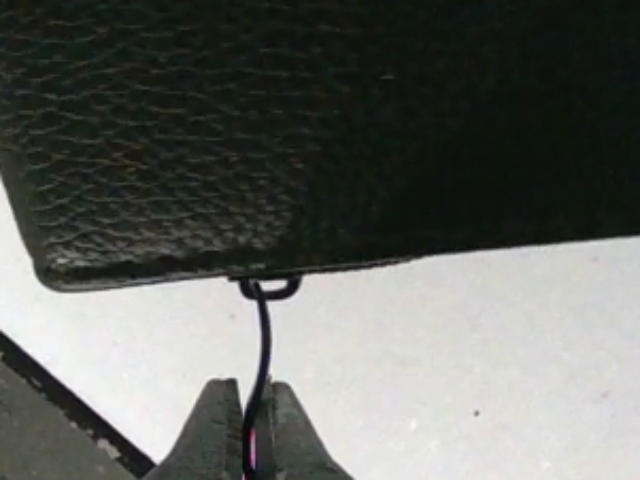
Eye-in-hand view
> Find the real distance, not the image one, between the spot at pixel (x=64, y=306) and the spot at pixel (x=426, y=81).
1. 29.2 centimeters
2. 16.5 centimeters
2
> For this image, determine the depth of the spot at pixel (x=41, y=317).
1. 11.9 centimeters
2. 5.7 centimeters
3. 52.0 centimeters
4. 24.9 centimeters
4
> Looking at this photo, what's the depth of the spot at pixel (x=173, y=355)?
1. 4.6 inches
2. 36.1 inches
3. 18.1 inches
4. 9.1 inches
4
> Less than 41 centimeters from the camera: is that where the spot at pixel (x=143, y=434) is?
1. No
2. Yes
2
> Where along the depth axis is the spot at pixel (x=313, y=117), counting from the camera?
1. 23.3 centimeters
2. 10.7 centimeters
2
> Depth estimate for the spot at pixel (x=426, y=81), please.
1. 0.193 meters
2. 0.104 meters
2
